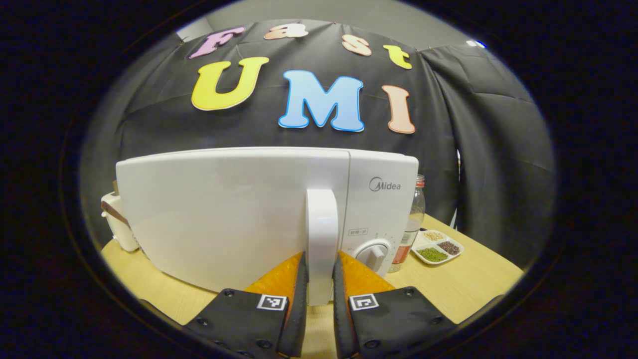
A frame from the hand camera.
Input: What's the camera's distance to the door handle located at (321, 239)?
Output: 10.5cm.
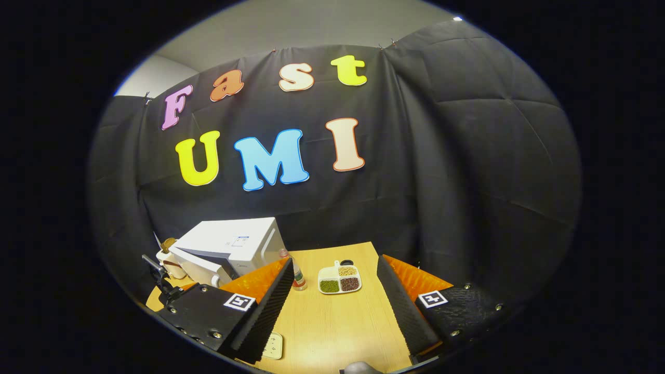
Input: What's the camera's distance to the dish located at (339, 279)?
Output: 54.8cm.
